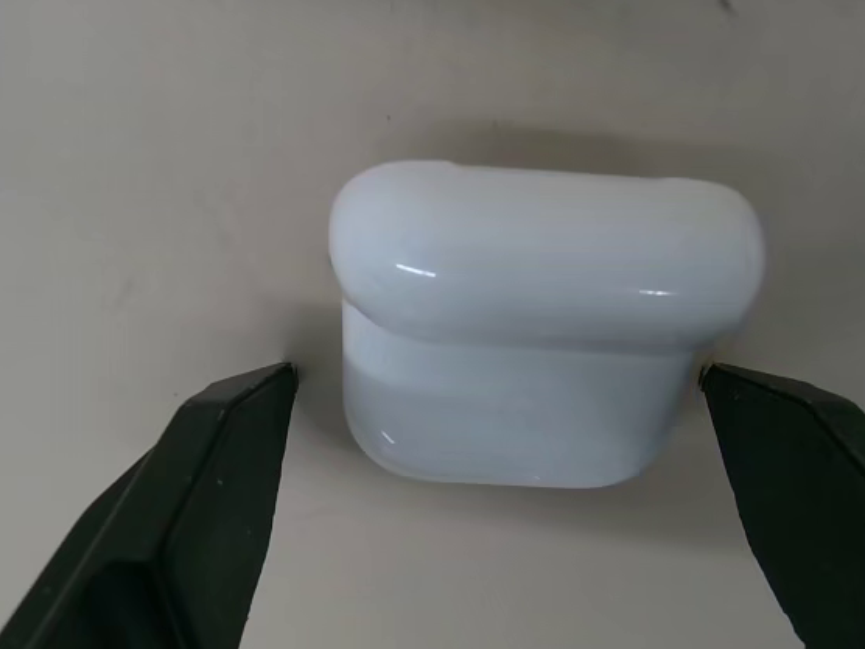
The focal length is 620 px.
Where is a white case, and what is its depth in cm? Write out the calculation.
Location: (542, 344)
Edge pixels: (342, 314), (713, 341)
Apparent size = sqrt((713 - 342)^2 + (341 - 314)^2) = 372 px
Real size: about 4.7 cm
Depth = focal length * real size / apparent size = 620 * 4.7 / 372 = 7.8 cm
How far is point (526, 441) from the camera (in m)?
0.09
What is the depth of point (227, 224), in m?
0.09
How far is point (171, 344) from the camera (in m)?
0.10
